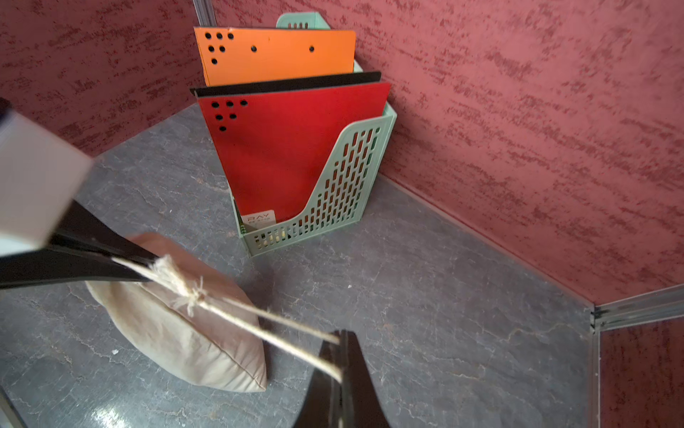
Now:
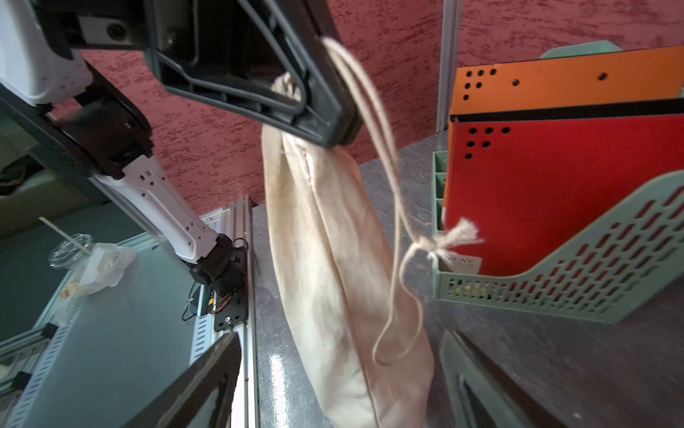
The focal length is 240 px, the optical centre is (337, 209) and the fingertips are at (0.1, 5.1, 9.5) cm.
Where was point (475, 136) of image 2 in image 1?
[220, 109]
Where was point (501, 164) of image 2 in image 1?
[253, 132]
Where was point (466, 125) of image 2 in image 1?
[207, 99]
